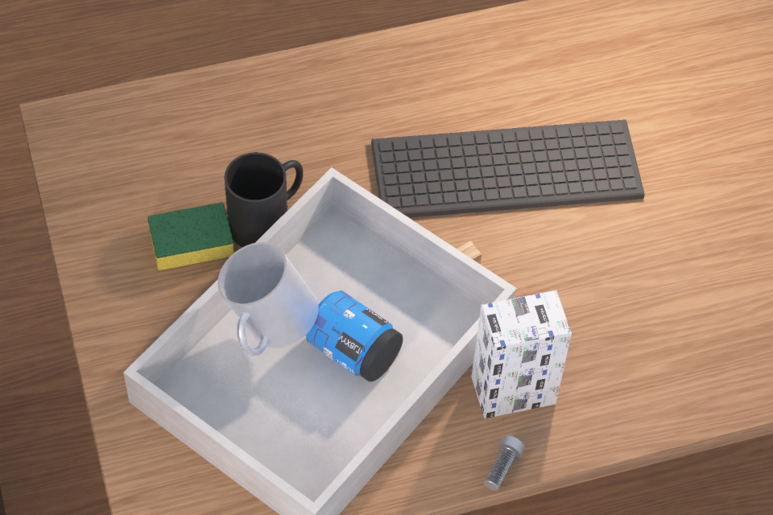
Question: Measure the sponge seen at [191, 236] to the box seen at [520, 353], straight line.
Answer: ~0.49 meters.

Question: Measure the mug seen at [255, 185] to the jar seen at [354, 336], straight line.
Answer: ~0.29 meters.

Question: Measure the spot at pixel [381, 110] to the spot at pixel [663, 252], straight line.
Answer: ~0.44 meters.

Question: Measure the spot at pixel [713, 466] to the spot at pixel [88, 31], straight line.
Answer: ~1.50 meters.

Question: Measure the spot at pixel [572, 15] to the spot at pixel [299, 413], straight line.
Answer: ~0.77 meters.

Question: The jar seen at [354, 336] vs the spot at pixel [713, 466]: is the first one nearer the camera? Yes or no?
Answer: Yes.

